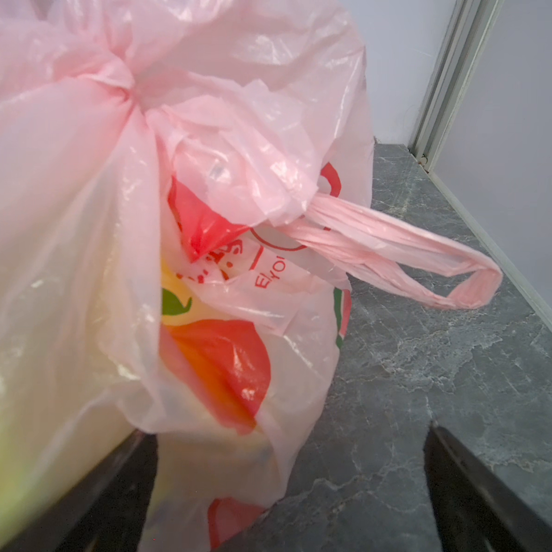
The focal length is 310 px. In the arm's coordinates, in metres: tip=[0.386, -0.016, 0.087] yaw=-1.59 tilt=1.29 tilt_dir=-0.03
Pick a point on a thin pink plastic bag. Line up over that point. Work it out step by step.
Thin pink plastic bag: at (110, 226)
Going straight down, the gripper lands at: (280, 510)
Gap right in the image ~ -0.045 m
Gap up in the image ~ 0.024 m
Image right, in the arm's axes = (cos(yaw), sin(yaw)) = (cos(-1.59), sin(-1.59)) = (-0.019, -1.000)
Image up, in the arm's axes = (-sin(yaw), cos(yaw)) = (1.000, -0.019)
Move = gap right * image right + gap up * image up = -0.045 * (-0.019, -1.000) + 0.024 * (1.000, -0.019) = (0.025, 0.045) m
Target = tip + move = (0.386, -0.016) + (0.025, 0.045) = (0.411, 0.029) m
Length of the move = sqrt(0.025**2 + 0.045**2) = 0.051 m
Lined up already (within 0.02 m)? 0.051 >= 0.02, so no
